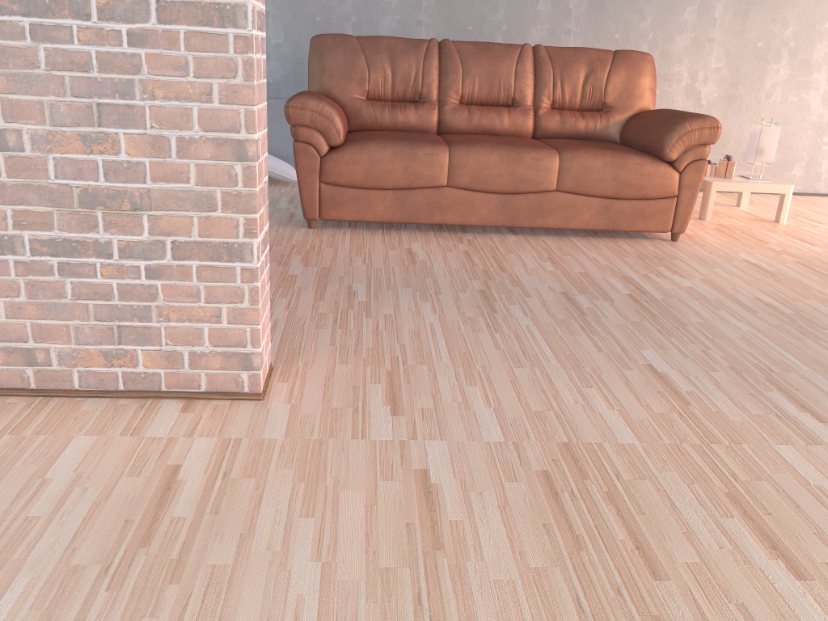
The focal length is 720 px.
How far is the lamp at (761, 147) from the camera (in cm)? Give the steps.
Endpoints: (771, 119), (759, 180)
Physical span ≈ 38.9 cm
Span in pixels = √((771 − 759)² + (180 − 119)²) = 62 px
Distance from the camera = focal length × physical span ÷ span in pixels = 720 × 38.9 ÷ 62 = 451.7 cm
